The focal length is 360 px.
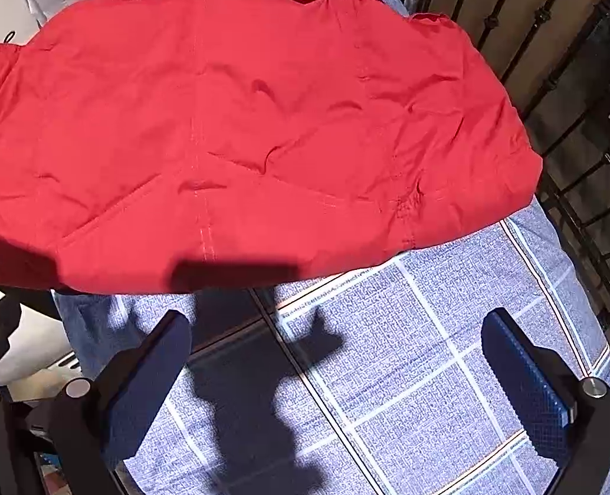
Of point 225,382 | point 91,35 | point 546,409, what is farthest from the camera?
point 225,382

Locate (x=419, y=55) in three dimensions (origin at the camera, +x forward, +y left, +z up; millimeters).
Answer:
(256, -92, 157)

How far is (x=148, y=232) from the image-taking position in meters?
0.230

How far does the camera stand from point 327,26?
24.8 cm

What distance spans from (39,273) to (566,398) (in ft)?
1.000

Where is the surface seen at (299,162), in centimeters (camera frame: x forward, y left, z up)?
(24.6, 0.4, 5.8)

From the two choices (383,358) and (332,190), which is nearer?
(332,190)

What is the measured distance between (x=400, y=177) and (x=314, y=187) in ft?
0.204

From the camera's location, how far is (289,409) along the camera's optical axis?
372 mm

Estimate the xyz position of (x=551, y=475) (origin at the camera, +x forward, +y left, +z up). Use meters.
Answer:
(0.326, -0.312, -0.319)

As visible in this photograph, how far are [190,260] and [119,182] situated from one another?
73 millimetres

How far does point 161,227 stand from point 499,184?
24.8 centimetres

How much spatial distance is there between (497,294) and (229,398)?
341 mm

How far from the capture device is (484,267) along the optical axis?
0.417m

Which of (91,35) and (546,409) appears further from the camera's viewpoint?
(91,35)

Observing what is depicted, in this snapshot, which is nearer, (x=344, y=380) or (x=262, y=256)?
(x=262, y=256)

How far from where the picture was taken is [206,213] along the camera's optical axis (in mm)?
236

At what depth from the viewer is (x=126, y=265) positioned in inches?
9.07

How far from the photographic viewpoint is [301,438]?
0.362 m

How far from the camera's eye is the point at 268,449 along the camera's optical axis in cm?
35.7

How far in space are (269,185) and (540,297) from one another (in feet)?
1.268

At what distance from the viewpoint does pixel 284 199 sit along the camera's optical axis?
244 millimetres

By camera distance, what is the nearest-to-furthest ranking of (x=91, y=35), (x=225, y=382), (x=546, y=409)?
(x=546, y=409) < (x=91, y=35) < (x=225, y=382)
